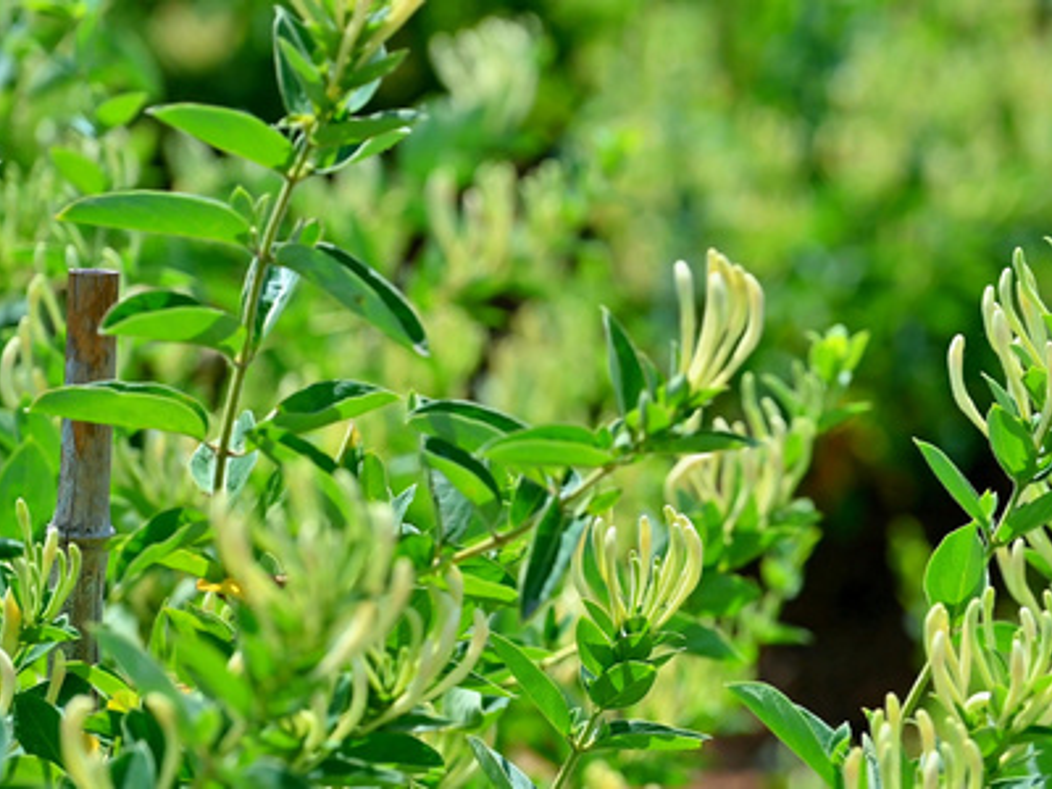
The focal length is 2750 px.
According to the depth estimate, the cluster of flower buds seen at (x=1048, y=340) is 86 centimeters from the camera.
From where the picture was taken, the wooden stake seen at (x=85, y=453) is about 91 centimeters away.
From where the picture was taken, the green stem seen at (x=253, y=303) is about 88 centimeters away.
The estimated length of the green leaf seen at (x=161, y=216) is 6 centimeters.
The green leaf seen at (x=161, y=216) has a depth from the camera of 88 centimeters.
